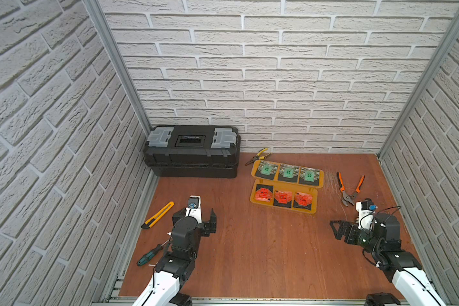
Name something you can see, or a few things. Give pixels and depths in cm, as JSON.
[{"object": "orange handled groove pliers", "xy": [346, 199], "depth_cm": 104.4}, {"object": "black plastic toolbox", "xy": [199, 151], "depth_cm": 100.9}, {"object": "yellow black small pliers", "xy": [260, 155], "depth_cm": 122.0}, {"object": "yellow utility knife", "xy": [164, 211], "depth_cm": 99.8}]
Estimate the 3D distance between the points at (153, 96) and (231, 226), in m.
0.655
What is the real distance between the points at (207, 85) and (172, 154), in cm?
32.9
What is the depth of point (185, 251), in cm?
61.9
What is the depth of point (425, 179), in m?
0.946
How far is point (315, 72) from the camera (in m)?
0.931
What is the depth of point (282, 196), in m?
1.045
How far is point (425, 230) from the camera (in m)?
0.947
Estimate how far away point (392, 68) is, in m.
0.921
